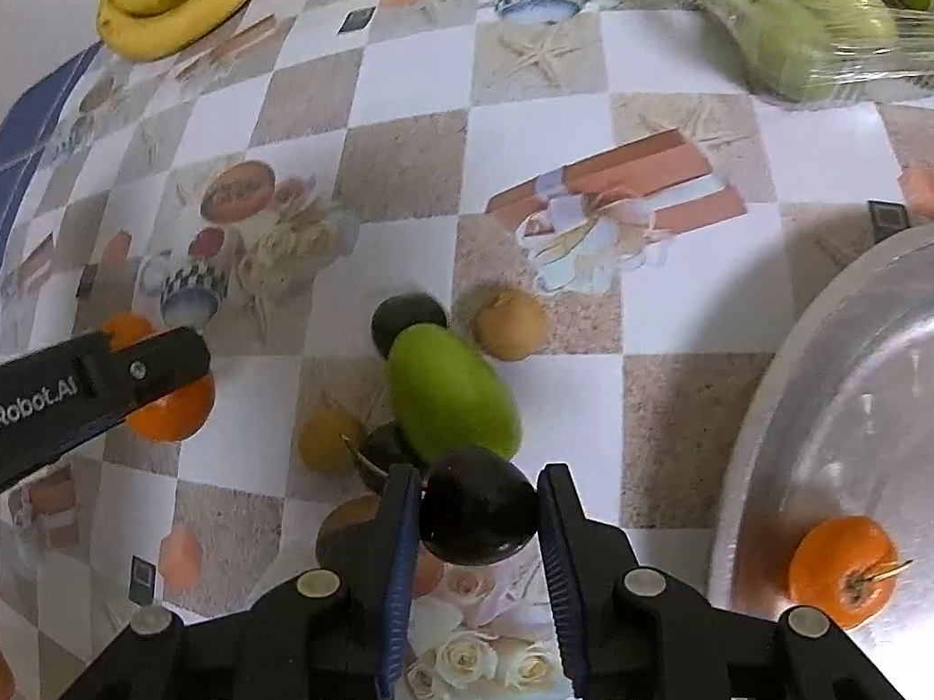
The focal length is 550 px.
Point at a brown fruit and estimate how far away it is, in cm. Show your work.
Pixel: (510, 324)
Edge pixels: (486, 301), (537, 351)
Size in the image = sqrt((537 - 486)**2 + (351 - 301)**2) = 71 px
Real size ~ 2.5 cm
Distance from the camera = focal length * real size / size in the image = 550 * 2.5 / 71 = 19.4 cm
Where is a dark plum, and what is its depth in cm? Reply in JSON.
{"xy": [479, 518], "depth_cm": 11.4}
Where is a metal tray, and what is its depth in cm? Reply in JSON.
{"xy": [923, 352], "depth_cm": 15.6}
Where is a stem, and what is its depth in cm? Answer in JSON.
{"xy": [888, 572], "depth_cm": 11.5}
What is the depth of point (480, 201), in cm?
23.1
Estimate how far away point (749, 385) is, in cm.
17.7
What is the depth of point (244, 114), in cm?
30.0
